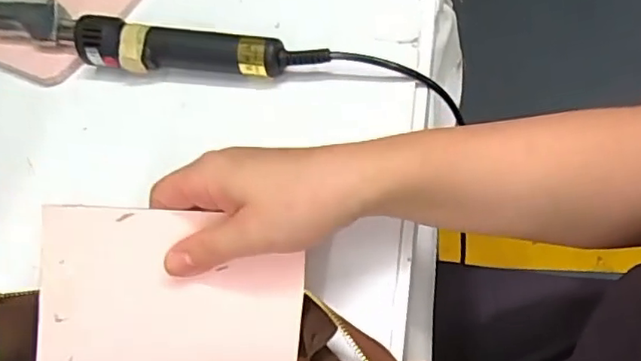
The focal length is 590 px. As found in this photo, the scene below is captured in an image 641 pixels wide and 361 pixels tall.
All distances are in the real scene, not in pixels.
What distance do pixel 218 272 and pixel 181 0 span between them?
0.290 meters

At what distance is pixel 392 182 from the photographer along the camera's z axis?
12.89 inches

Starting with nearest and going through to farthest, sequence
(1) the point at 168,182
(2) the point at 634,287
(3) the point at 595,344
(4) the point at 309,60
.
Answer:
(2) the point at 634,287, (3) the point at 595,344, (1) the point at 168,182, (4) the point at 309,60

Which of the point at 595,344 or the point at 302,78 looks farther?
the point at 302,78

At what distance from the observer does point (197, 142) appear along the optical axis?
49.1 centimetres

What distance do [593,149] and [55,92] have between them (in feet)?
1.359

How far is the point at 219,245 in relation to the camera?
33.8cm

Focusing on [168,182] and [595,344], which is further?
[168,182]

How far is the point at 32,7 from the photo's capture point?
53.1 cm

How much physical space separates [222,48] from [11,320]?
0.239 m

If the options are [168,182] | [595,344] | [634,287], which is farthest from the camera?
[168,182]

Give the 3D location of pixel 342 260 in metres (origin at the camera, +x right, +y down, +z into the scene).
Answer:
(0.016, 0.053, 0.389)

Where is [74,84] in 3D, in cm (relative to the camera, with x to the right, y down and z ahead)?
(-19.2, -7.4, 51.9)

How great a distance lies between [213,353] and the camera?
357 millimetres

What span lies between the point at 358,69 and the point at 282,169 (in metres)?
0.176

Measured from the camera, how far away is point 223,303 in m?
0.359

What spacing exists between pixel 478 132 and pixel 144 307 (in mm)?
223

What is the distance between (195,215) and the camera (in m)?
0.360

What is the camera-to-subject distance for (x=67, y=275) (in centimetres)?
36.3

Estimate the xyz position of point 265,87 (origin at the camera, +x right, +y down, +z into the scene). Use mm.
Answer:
(-39, -71, 485)

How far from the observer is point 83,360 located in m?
0.359

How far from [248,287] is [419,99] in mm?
214

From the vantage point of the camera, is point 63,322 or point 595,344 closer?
point 595,344
